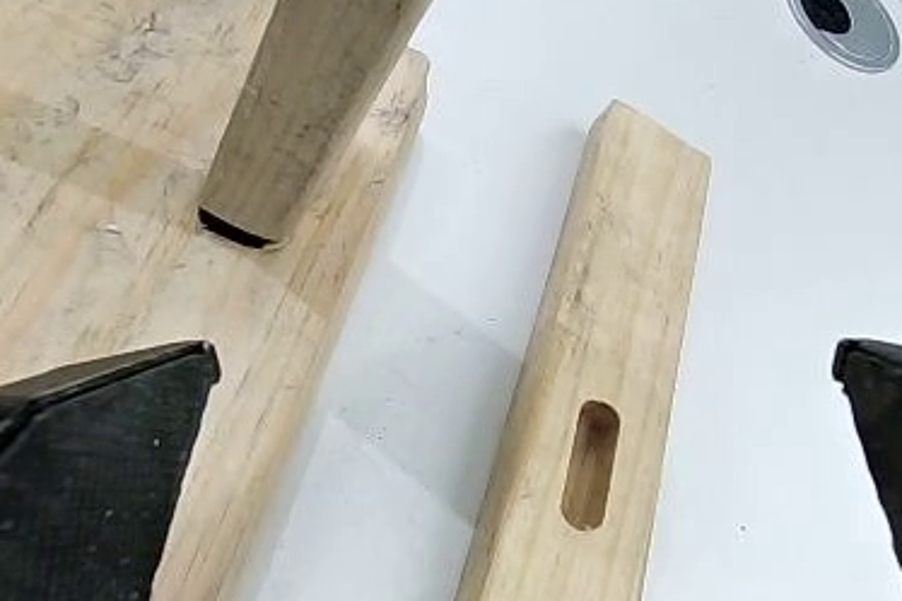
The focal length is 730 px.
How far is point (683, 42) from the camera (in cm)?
26.9
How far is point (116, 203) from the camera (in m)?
0.14
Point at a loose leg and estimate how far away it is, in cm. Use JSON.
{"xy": [577, 493], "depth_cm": 16.7}
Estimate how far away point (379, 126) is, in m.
0.17
